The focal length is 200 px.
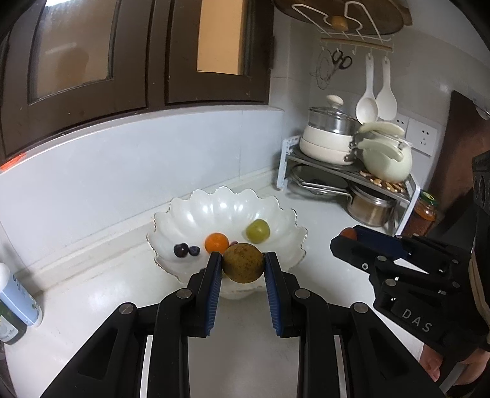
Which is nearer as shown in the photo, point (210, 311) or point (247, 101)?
point (210, 311)

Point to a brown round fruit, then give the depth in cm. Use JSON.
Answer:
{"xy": [242, 262], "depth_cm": 11.0}

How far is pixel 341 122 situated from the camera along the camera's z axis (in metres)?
0.44

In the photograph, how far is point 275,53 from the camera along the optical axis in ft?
1.64

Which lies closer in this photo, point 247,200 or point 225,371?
point 225,371

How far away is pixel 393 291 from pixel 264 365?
0.710 ft

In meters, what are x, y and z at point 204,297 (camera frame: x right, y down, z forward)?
(-0.018, 0.043, 0.076)

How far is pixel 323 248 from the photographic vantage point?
1.313 feet

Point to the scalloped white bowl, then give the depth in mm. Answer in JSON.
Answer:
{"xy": [172, 212], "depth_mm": 383}

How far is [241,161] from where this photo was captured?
0.53m

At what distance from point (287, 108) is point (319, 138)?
17.6 centimetres

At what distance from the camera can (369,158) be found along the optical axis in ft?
1.46

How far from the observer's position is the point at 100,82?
0.803 ft

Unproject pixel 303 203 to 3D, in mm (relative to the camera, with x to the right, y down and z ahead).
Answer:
(176, 15, 562)

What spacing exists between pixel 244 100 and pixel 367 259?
0.54 metres

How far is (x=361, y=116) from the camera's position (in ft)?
1.45

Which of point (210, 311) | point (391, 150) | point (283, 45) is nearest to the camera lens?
point (210, 311)

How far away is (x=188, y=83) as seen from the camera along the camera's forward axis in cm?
38.5

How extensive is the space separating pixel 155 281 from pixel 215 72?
50.4cm
